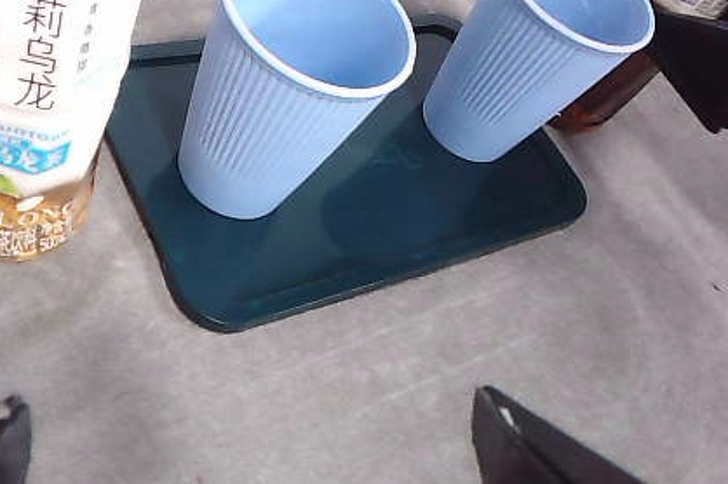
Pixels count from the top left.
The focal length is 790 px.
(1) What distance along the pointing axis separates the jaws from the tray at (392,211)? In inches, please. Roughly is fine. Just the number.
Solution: 11
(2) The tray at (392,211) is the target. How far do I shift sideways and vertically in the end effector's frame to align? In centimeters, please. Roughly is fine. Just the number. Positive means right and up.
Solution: 7, -7
